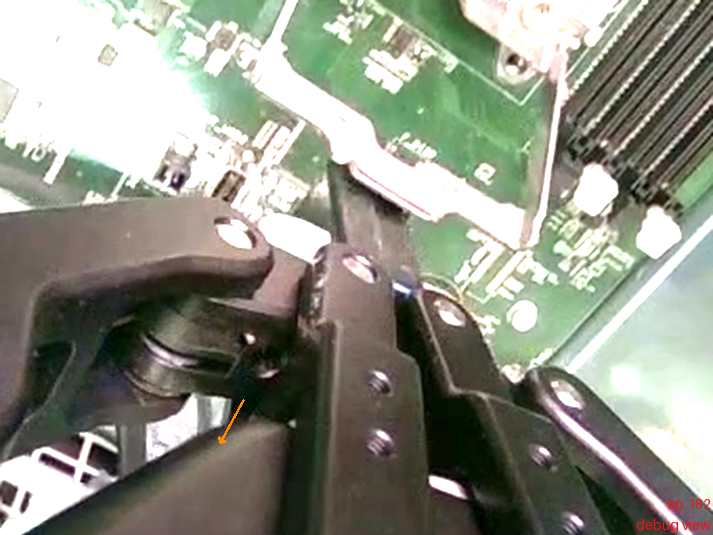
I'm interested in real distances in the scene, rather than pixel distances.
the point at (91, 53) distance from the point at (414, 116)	0.079 m
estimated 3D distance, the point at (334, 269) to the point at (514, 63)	0.101 m
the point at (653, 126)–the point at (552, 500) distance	0.140 m
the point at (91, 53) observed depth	0.190 m
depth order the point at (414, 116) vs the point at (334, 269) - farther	the point at (414, 116)
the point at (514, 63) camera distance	0.202 m
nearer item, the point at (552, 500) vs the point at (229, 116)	the point at (552, 500)
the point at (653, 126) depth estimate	0.206 m
